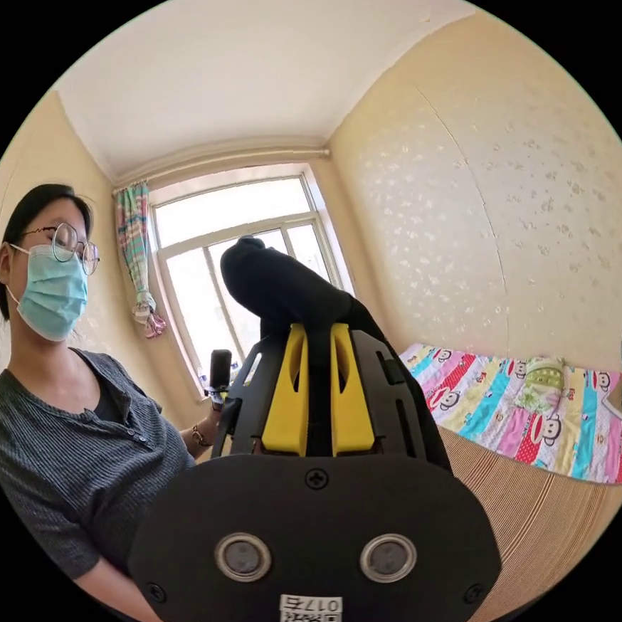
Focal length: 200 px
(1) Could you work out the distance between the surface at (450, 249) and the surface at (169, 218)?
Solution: About 283 cm.
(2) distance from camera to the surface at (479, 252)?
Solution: About 110 cm.
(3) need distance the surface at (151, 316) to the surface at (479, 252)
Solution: About 266 cm.
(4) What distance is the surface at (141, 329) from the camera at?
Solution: About 146 cm.
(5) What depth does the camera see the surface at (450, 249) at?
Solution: About 133 cm.
